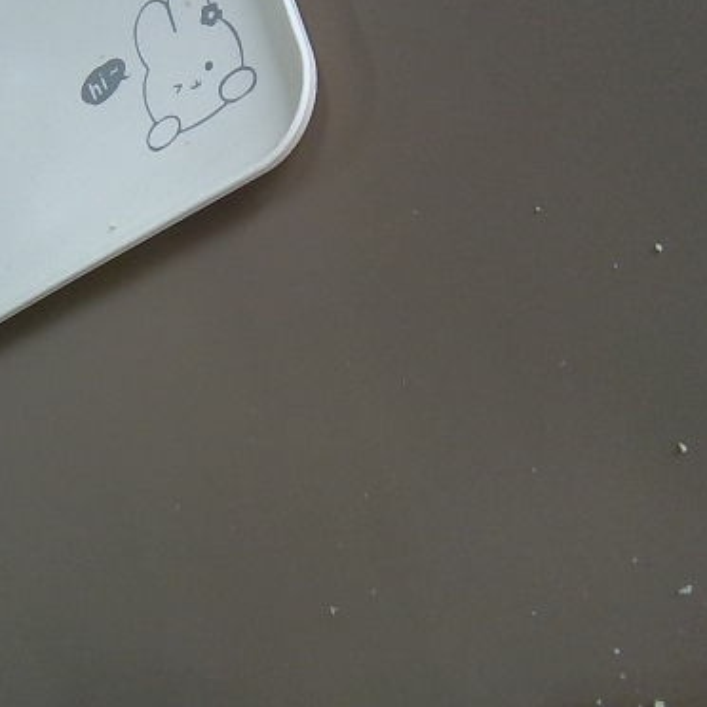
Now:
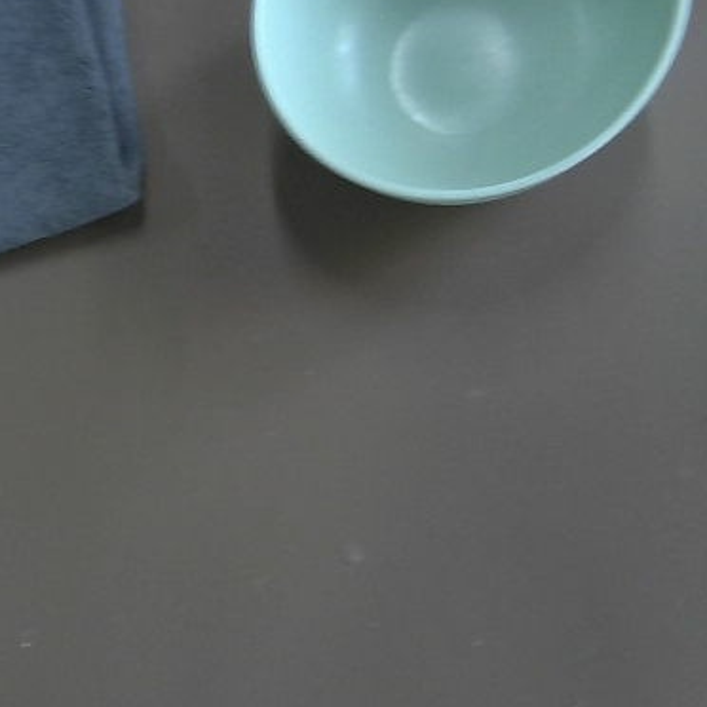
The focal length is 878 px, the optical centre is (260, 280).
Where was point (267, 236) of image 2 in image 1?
out of view
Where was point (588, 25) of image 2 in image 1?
out of view
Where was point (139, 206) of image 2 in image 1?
out of view
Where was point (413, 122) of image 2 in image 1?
out of view
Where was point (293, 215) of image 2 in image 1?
out of view
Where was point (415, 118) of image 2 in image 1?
out of view
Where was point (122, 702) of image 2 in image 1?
out of view
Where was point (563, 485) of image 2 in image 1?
out of view
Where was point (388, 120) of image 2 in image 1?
out of view
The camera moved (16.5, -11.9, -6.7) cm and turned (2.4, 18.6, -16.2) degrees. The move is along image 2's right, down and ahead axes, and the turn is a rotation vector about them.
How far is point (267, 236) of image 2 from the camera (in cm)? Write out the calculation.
Match in image 1: out of view, so can't triangulate
Depth ~ 33.8 cm
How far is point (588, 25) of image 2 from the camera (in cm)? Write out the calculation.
Match in image 1: out of view, so can't triangulate
Depth ~ 29.7 cm
